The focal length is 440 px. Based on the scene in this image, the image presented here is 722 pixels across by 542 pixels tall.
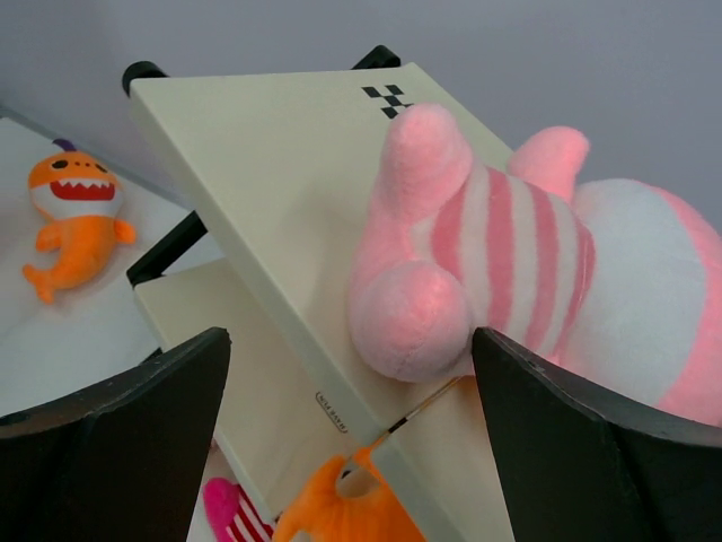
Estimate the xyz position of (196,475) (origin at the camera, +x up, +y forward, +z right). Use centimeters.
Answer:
(-5.5, 11.9, -4.5)

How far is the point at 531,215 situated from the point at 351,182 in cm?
11.7

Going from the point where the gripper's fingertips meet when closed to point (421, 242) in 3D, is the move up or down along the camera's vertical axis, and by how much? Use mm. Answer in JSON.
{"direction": "up", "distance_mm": 32}

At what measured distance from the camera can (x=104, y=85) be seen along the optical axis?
2.235ft

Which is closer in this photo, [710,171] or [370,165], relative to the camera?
[370,165]

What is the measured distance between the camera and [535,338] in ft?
0.536

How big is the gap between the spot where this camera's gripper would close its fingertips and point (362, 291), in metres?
0.023

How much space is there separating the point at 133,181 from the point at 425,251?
2.484 feet

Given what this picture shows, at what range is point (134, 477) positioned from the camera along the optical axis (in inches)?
3.37

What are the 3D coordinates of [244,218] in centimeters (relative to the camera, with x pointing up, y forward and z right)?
(2.6, 20.7, -5.5)

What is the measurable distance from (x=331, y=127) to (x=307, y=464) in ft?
0.829

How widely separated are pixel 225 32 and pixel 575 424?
63.0 cm

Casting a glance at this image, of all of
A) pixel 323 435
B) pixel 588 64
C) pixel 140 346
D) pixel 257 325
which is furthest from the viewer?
pixel 140 346

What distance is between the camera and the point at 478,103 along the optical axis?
0.524 m

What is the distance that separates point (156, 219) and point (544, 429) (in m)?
0.758

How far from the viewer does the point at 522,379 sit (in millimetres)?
105

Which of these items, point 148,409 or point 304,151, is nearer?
point 148,409

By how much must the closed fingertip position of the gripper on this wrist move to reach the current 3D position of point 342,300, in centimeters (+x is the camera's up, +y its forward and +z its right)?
(0.8, 4.9, -0.5)

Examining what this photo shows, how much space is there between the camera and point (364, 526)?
28.9 centimetres

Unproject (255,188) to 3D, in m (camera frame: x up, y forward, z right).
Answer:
(0.044, 0.222, -0.053)

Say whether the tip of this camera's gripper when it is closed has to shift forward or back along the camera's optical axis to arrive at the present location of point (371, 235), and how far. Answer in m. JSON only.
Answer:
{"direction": "forward", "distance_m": 0.028}

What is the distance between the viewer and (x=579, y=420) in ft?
0.257

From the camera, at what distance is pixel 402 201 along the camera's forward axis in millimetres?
167

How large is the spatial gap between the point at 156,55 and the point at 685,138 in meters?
0.678

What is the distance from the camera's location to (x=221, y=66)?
1.957ft

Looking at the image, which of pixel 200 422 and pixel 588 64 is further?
pixel 588 64

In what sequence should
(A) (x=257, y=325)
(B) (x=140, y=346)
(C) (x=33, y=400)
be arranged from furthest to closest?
1. (B) (x=140, y=346)
2. (C) (x=33, y=400)
3. (A) (x=257, y=325)
